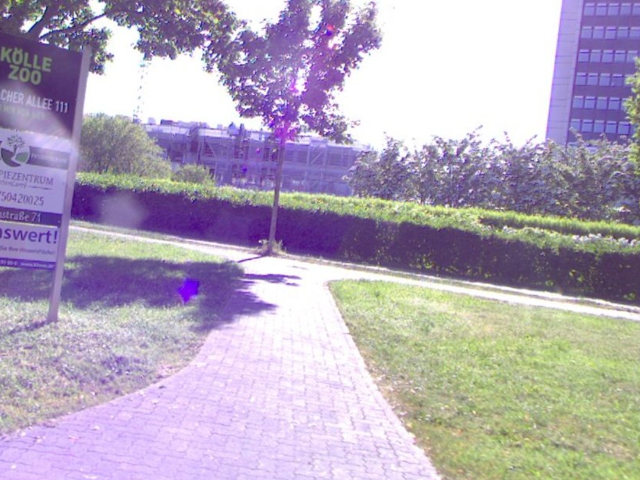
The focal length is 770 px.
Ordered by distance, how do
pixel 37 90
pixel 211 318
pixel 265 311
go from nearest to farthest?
1. pixel 37 90
2. pixel 211 318
3. pixel 265 311

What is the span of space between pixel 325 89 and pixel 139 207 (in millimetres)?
9429

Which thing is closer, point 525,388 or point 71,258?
point 525,388

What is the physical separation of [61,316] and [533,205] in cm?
3615

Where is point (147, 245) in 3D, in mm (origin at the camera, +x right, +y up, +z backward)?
(-4386, -130, -19170)

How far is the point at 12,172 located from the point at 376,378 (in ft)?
13.6

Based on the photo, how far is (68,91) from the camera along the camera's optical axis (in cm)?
766

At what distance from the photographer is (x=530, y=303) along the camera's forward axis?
60.0ft

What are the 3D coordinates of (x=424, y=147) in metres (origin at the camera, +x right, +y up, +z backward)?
(5.39, 4.73, -42.02)

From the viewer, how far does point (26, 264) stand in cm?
763

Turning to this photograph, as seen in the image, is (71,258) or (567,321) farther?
(567,321)

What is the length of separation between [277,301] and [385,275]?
8.24 m

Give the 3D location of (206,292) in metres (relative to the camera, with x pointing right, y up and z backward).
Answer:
(-1.85, -0.81, -12.35)

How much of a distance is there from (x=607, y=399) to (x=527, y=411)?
161 centimetres

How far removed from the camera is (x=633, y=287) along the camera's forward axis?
22854 millimetres

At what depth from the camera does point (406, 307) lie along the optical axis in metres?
14.1

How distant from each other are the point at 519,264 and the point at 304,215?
6.64 metres

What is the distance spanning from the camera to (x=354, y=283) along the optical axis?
55.4 feet

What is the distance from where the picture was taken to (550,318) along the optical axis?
15.3 metres

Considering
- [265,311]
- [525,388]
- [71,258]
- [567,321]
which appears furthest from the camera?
[567,321]

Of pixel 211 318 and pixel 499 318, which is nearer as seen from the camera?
pixel 211 318

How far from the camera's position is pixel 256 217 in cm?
2585

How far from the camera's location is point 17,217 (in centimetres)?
746
